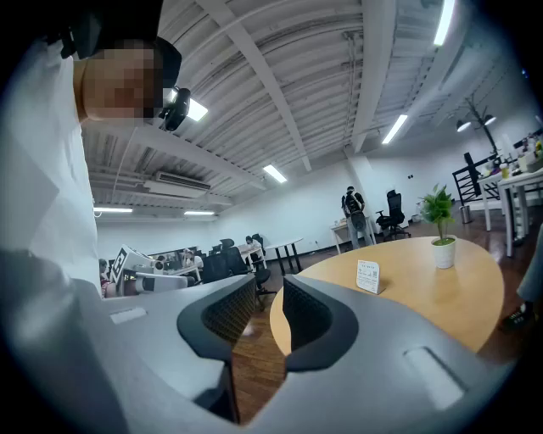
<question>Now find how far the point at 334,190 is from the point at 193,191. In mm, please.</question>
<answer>Approx. 4678 mm</answer>
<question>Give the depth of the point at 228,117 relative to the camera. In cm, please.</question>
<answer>Approx. 191.1 cm</answer>
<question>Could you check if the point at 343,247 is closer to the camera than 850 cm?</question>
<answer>Yes</answer>
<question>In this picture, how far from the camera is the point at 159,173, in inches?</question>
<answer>Approx. 91.1 in</answer>
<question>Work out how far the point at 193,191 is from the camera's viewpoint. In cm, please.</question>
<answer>Approx. 347.2 cm</answer>
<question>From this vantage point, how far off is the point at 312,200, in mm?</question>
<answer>Approx. 4588 mm</answer>
